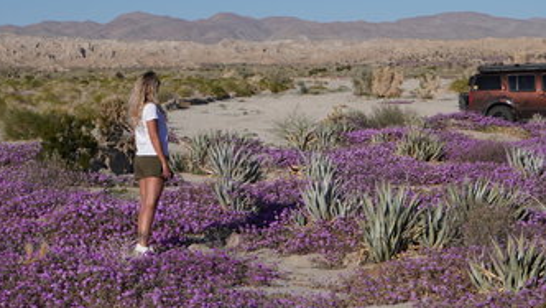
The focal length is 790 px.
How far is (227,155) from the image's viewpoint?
14330 millimetres

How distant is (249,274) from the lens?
338 inches

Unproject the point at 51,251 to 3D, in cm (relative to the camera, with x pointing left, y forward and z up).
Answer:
(238, 842, -104)

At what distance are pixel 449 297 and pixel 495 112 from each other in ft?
56.7

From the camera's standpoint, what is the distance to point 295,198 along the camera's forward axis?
40.9 feet

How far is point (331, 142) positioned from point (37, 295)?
1244cm

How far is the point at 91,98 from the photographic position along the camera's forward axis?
126 feet

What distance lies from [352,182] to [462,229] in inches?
151

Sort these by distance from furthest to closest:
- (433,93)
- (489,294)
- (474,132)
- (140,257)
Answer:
(433,93) > (474,132) > (140,257) > (489,294)

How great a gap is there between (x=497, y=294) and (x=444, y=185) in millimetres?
6887

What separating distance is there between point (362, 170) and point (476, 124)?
862 cm

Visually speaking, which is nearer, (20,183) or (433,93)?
(20,183)

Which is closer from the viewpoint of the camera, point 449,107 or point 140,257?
point 140,257

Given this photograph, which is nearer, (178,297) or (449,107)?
(178,297)

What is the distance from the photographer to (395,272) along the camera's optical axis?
8.42 meters

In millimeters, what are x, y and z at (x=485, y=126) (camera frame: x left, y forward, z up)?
(-5878, 22157, 787)

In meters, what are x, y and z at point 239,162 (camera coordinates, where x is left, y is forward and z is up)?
(0.62, 14.46, -0.15)

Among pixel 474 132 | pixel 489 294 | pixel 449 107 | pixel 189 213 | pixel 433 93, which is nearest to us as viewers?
pixel 489 294

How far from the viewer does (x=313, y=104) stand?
35488 mm

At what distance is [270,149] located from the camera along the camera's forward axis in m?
18.7

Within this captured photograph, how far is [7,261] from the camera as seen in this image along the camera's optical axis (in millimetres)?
8103

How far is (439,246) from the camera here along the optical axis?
9296mm

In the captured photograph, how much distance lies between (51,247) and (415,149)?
9.84m
